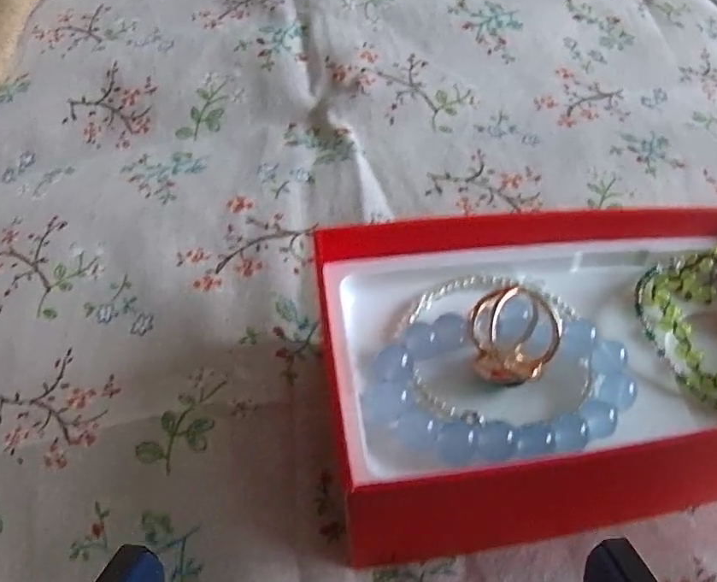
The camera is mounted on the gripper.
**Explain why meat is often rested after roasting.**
Resting lets the juices settle back through the meat, so less is lost when it is carved.

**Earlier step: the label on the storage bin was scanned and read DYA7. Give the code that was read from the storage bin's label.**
The storage bin's label read DYA7.

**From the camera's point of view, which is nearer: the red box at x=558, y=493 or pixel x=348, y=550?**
The red box at x=558, y=493

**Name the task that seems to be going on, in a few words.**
Possibly picking or sorting jewellery

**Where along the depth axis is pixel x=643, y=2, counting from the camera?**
0.387 metres

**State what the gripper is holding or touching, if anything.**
The gripper doesn't appear to be holding or touching anything.

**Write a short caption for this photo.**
Jewellery in a box on floral fabric

